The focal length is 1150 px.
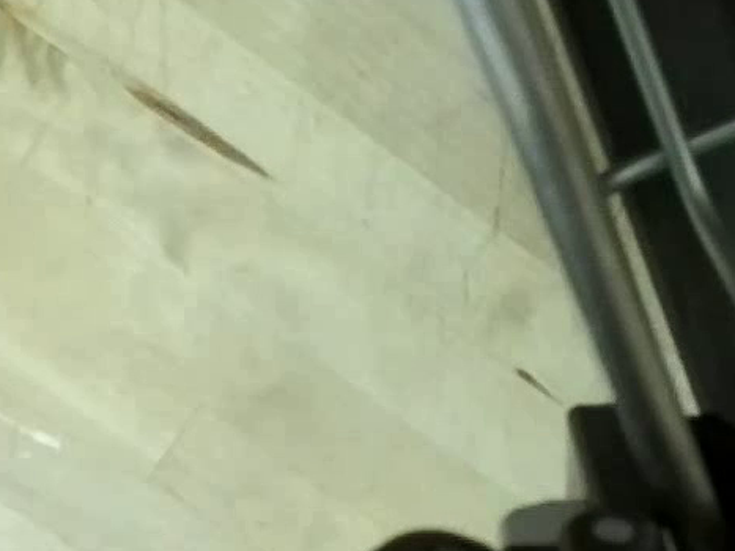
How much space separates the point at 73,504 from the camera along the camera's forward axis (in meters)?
0.262

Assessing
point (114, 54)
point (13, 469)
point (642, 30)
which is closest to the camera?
point (642, 30)

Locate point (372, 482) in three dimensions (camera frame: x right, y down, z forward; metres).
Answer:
(0.001, 0.046, 0.255)

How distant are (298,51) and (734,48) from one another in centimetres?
8.5

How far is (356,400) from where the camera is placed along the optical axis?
25.1cm

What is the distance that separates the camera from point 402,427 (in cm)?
25.2

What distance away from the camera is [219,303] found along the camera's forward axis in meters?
0.250

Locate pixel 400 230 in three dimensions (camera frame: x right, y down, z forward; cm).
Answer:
(0.7, -0.9, 24.3)

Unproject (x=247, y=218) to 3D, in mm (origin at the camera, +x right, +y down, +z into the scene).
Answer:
(-25, -12, 245)

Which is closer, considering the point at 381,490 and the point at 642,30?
the point at 642,30

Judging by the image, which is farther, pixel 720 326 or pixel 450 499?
pixel 450 499

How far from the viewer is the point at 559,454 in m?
0.250

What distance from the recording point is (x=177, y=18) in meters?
0.238

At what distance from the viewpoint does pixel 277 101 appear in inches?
9.44

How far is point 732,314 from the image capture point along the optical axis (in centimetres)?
23.0

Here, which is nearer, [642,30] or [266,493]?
[642,30]

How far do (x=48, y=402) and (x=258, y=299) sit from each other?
2.08 inches

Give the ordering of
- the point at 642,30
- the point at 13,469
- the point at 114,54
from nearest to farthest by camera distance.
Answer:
1. the point at 642,30
2. the point at 114,54
3. the point at 13,469

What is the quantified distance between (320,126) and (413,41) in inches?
1.00

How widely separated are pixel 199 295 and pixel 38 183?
4.0 cm

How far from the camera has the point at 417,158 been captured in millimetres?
240

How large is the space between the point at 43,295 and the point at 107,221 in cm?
2.2

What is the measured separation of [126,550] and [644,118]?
0.148 metres
